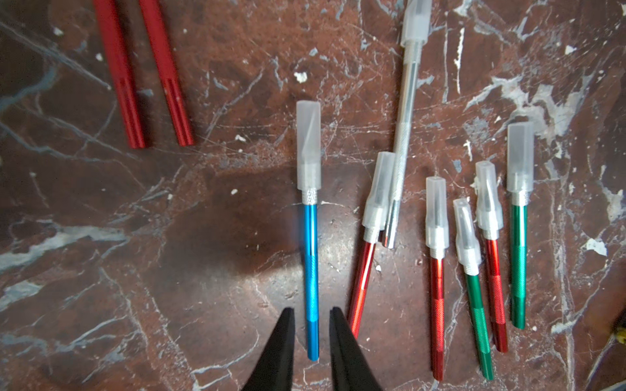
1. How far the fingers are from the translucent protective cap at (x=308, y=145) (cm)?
Around 7.4 cm to the translucent protective cap at (x=308, y=145).
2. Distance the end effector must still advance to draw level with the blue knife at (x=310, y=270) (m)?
Something like 0.030 m.
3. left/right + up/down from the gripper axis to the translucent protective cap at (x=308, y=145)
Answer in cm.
In the gripper's own frame, pointing the fingers straight at the translucent protective cap at (x=308, y=145) calls for a shift of 0.1 cm left and 6.0 cm up.
